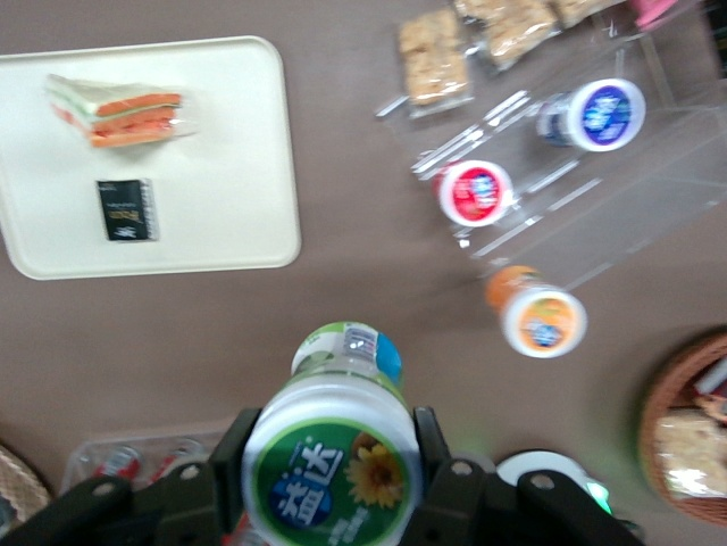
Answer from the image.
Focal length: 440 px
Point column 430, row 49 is thirty-seven millimetres above the table.
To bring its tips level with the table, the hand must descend four hundred five millimetres.
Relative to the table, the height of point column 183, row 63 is zero millimetres.
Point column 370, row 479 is four hundred thirty-four millimetres above the table.
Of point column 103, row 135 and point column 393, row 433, point column 393, row 433 is higher.
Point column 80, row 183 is zero millimetres above the table.
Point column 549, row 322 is two hundred thirty-three millimetres above the table.
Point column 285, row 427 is four hundred thirty-two millimetres above the table.
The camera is five hundred forty millimetres above the table.
